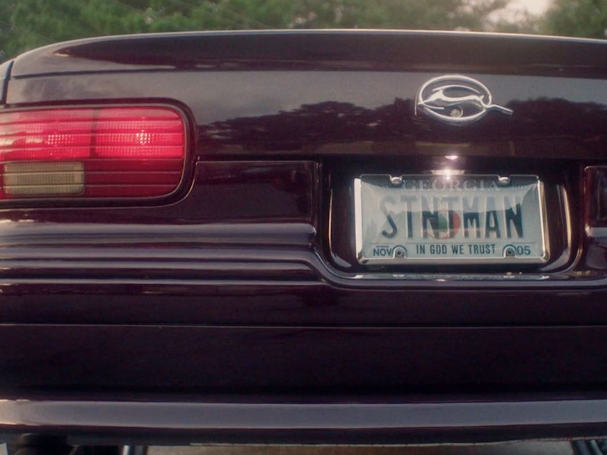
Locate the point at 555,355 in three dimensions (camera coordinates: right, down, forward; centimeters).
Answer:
(51, 26, 192)

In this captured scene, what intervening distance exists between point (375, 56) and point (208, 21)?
106 feet

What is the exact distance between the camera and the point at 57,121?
7.11ft

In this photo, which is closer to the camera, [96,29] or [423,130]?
[423,130]

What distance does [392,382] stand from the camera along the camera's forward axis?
75.7 inches

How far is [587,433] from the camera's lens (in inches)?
74.9

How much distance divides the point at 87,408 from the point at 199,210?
46 centimetres

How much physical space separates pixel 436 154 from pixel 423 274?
0.27m

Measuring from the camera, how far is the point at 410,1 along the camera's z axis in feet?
131

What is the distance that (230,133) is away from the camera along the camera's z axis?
83.0 inches

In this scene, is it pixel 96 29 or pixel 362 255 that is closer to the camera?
pixel 362 255

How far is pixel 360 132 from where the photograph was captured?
2079mm

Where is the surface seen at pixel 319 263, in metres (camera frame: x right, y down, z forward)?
(0.03, 0.07, 1.98)

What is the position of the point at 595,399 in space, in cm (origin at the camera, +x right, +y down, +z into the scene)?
(60, 35, 193)

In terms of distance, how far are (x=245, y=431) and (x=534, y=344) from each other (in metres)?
0.60

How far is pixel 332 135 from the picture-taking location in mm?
2082

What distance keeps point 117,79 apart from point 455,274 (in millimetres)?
858

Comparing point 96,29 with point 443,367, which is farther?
point 96,29

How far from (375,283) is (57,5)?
35.9 m

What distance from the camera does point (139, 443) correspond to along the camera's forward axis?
195 centimetres

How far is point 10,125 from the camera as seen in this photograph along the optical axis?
7.24 feet
